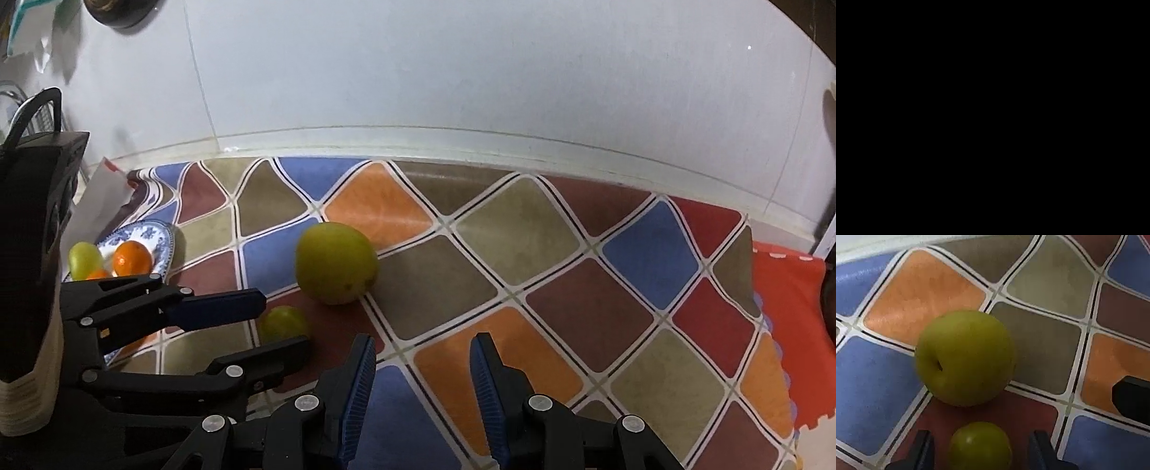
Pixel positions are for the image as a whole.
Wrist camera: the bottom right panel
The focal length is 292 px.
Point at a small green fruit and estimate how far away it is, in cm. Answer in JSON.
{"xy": [979, 452], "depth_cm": 11.5}
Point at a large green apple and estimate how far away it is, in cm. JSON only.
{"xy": [966, 364], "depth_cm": 12.8}
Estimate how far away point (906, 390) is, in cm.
16.0
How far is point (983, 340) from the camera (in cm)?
13.1
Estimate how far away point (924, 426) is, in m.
0.15
